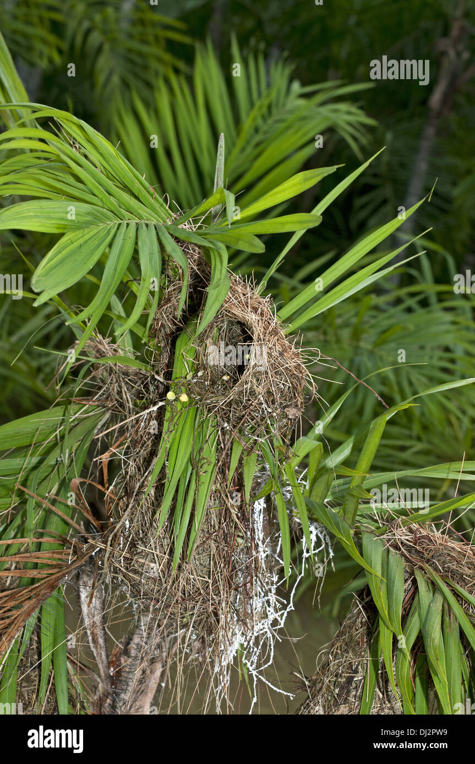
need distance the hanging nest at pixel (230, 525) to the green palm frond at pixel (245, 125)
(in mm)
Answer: 710
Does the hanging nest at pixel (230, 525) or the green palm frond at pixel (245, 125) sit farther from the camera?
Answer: green palm frond
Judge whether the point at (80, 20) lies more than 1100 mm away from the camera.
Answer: Yes.
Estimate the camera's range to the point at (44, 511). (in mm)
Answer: 812
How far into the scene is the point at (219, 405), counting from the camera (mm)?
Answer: 721
